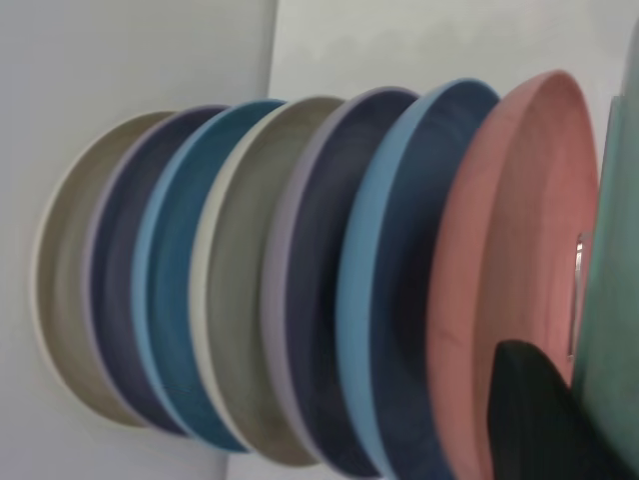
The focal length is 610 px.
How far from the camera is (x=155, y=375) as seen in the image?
285 mm

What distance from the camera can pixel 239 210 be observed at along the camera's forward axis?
11.10 inches

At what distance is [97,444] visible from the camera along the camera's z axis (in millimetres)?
451

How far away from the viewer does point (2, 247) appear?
1.294ft

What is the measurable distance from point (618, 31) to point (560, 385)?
33.8 cm

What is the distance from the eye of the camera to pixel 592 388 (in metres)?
0.122

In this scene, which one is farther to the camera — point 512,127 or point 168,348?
point 168,348

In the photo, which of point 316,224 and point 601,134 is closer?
point 316,224

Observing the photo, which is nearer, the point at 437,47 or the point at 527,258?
the point at 527,258

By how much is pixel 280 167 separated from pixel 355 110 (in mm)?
46

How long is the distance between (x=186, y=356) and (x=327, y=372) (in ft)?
0.242

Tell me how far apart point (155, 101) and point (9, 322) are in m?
0.189

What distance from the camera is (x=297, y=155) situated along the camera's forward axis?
309 mm

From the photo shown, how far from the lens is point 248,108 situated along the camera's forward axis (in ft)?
1.064

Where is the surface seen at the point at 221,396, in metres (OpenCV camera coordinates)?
(-0.046, 0.065, 0.268)

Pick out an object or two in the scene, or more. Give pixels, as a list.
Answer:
- green plate (614,330)
- pink plate (509,250)

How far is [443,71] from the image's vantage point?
431 mm

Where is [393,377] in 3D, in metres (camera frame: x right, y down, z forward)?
(0.027, 0.053, 0.248)
